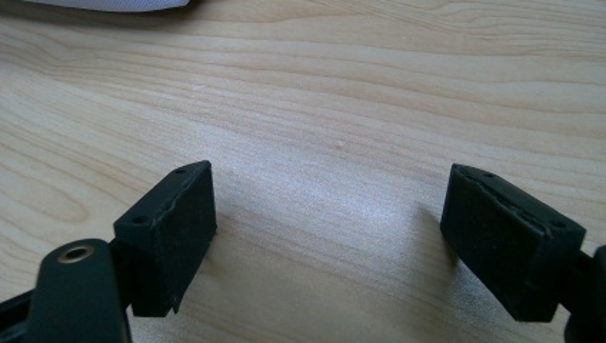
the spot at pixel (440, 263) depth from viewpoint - 9.7 cm
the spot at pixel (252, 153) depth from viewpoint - 11.6 cm
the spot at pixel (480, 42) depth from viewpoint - 14.4 cm
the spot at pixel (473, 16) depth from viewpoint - 15.3 cm
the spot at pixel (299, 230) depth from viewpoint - 10.2 cm
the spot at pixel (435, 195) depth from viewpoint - 10.8 cm
